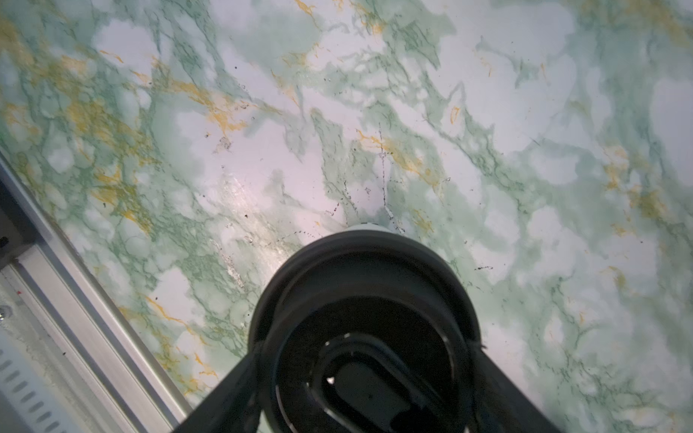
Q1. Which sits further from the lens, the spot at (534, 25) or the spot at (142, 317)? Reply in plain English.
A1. Comparing the spot at (142, 317) with the spot at (534, 25), the object at greater depth is the spot at (142, 317).

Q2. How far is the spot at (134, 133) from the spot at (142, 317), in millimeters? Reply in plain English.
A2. The estimated distance from the spot at (142, 317) to the spot at (134, 133) is 143 millimetres.

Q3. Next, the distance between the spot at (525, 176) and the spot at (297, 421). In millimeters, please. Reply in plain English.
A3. The spot at (525, 176) and the spot at (297, 421) sit about 214 millimetres from each other.

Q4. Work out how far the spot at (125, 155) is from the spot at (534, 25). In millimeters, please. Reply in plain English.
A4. The spot at (125, 155) and the spot at (534, 25) are 329 millimetres apart.

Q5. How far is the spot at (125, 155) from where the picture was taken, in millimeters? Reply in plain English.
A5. Measured from the camera, the spot at (125, 155) is 206 millimetres away.

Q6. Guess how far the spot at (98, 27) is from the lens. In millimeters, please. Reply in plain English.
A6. The photo places the spot at (98, 27) at a depth of 196 millimetres.

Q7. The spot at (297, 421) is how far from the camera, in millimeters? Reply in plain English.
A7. From the viewpoint of this photo, the spot at (297, 421) is 87 millimetres away.

